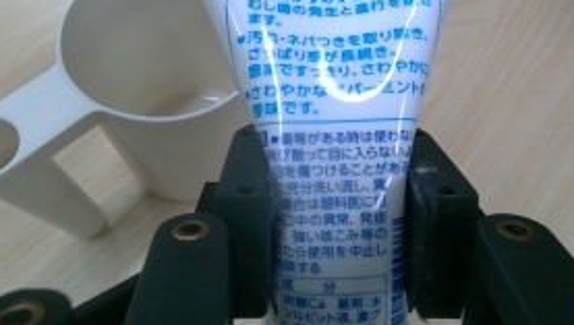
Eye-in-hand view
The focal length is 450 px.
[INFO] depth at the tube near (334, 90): 0.085 meters
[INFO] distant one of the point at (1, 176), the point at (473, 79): The point at (473, 79)
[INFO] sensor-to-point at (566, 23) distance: 0.307 meters
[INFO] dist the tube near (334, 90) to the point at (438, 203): 0.028 meters
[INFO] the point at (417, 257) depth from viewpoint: 0.083 meters
